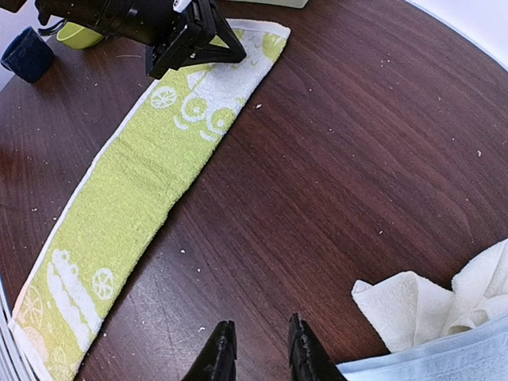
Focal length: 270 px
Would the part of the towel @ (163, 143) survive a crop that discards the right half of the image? yes
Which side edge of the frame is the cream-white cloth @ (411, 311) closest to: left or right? right
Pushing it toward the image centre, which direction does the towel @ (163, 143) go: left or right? right
